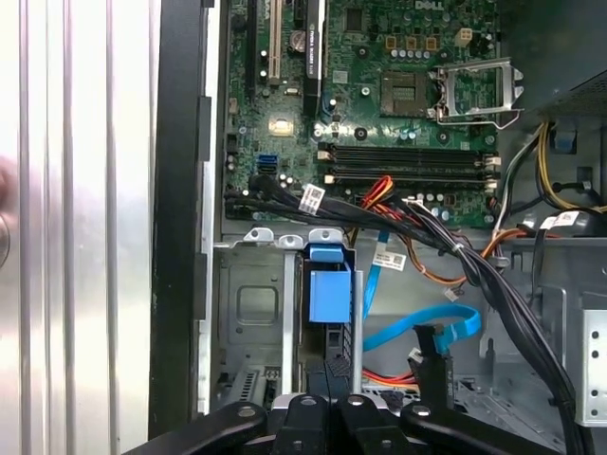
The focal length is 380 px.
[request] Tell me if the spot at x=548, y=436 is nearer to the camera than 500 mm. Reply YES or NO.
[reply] YES
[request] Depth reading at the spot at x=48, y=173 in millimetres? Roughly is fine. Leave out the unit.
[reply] 344
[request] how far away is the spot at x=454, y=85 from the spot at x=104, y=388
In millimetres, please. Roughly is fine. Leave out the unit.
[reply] 425
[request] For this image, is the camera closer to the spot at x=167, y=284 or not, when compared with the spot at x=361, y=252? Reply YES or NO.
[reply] YES
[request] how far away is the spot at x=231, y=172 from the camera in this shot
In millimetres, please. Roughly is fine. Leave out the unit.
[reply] 331
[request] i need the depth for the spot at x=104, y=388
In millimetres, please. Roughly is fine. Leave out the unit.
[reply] 345
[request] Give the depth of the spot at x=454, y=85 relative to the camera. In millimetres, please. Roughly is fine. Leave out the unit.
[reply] 340
